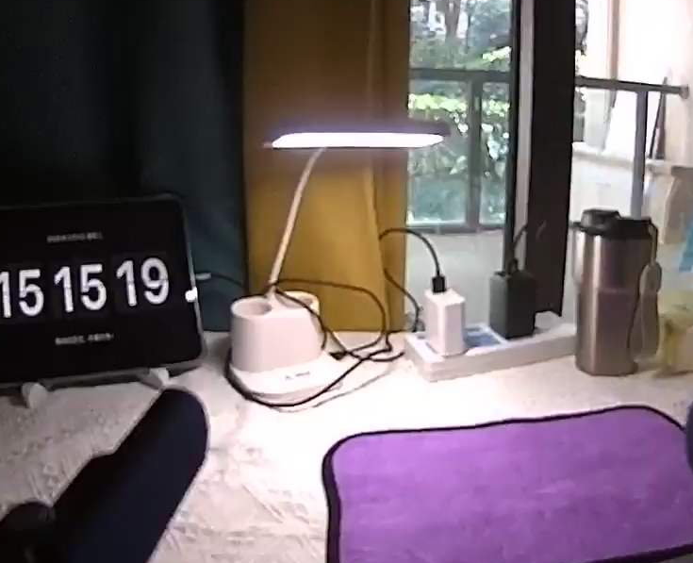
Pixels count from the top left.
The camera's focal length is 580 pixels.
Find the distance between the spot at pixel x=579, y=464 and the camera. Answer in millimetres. Approx. 401 mm.
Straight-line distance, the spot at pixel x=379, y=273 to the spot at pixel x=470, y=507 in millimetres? Approx. 293 mm.
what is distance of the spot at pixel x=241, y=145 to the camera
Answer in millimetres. Approx. 585 mm.
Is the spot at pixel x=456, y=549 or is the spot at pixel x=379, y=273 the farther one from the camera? The spot at pixel x=379, y=273.
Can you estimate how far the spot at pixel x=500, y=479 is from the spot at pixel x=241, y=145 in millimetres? Approx. 406 mm.
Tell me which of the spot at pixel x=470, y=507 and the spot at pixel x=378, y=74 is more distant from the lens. The spot at pixel x=378, y=74.
